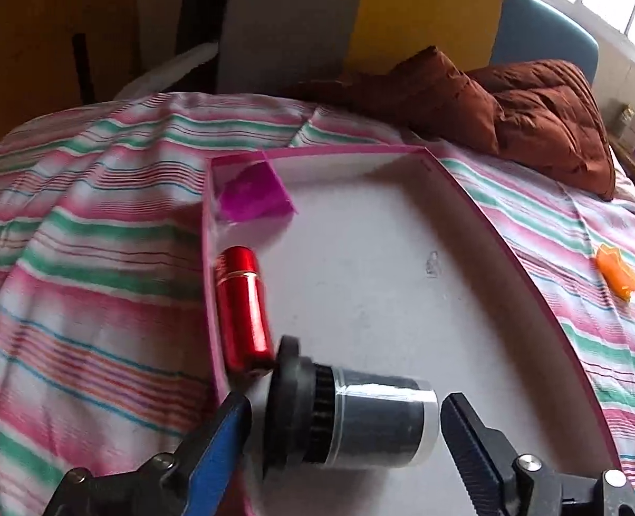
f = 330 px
lens-to-spot at pixel (509,368) distance: 16.2 cm
the spot at pixel (544,356) depth value: 15.8 cm
depth difference (the spot at pixel (328,137) farther than the spot at pixel (528,387)): 17.0 cm
distance camera to the spot at pixel (598,456): 10.6 cm
